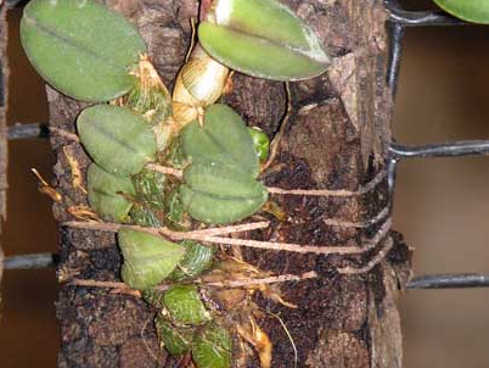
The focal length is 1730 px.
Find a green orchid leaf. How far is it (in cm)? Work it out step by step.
Location: (262, 37)
Edges: (207, 15), (329, 66)
Size in pixels = sqrt((329 - 207)**2 + (66 - 15)**2) = 132 px
Actual size ~ 2.5 cm
Distance from the camera = focal length * actual size / size in pixels = 1730 * 2.5 / 132 = 32.8 cm
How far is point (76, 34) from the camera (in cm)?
33.5
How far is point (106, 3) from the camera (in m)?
0.342
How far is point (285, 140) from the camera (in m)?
0.343
